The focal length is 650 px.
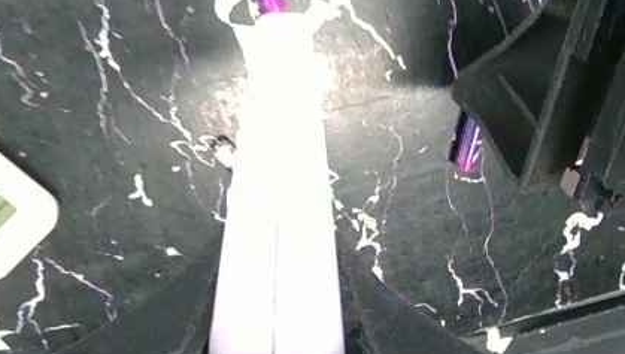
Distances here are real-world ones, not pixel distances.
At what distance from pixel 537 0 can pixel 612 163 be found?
0.124 metres

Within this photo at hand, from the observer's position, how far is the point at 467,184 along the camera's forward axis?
327 millimetres

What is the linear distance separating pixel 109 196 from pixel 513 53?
18.7 centimetres

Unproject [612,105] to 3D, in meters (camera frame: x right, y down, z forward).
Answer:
(0.092, -0.022, 0.199)

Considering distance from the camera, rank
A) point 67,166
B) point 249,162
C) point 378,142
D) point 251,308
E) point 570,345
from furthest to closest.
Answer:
point 570,345, point 378,142, point 67,166, point 249,162, point 251,308

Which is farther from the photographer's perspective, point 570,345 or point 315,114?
point 570,345

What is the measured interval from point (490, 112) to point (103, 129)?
0.167m

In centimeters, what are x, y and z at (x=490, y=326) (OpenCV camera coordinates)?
(9.8, 8.3, 36.2)

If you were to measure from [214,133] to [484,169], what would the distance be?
135 millimetres

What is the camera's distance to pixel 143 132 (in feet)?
0.947

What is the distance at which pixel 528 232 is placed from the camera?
34.4cm

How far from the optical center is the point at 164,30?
274 millimetres

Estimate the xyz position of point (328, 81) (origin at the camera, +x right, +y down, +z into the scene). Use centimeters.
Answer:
(0.7, -4.4, 29.5)

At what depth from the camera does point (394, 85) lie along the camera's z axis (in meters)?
0.301

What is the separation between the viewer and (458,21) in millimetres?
295

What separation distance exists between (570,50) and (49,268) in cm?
24.4

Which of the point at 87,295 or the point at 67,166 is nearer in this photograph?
the point at 67,166

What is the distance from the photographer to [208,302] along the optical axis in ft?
0.324

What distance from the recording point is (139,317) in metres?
0.094

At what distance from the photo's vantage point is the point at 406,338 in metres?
0.086

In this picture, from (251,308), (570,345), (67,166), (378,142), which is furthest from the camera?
(570,345)

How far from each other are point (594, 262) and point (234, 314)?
1.063 feet
